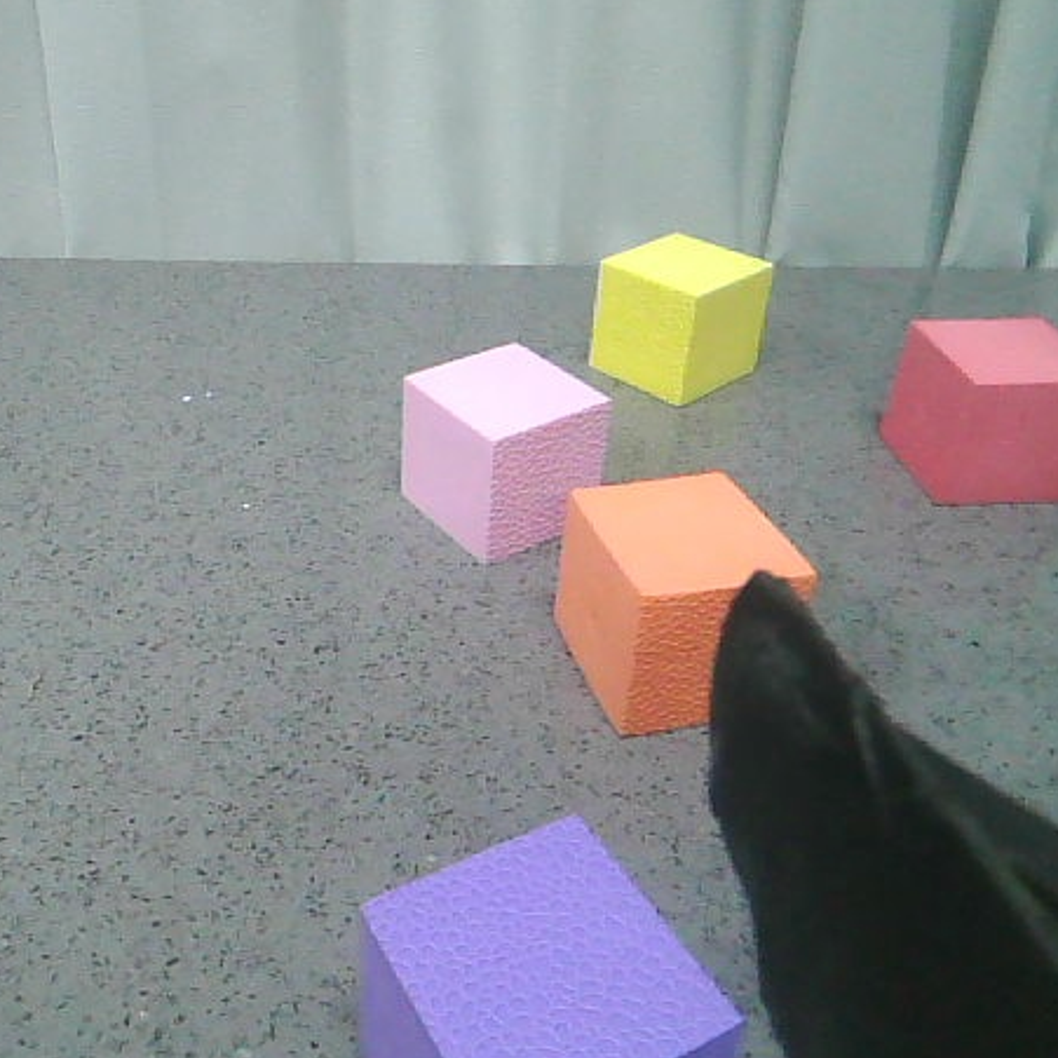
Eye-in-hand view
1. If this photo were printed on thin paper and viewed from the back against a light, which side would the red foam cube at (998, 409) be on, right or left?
left
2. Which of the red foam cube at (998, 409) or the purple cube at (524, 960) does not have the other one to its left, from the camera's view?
the purple cube
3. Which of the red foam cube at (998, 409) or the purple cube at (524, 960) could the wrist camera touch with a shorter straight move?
the purple cube
